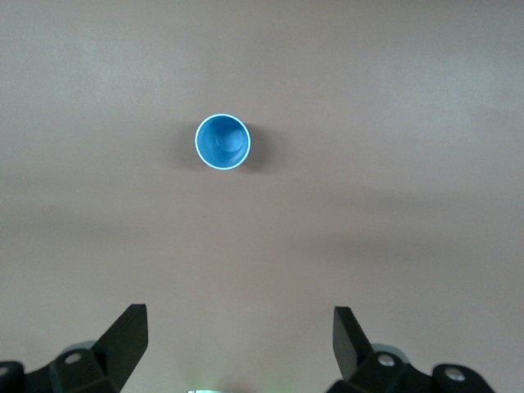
**Estimate the straight-line distance from the gripper tips to the cup near (223, 142).**
0.418 metres

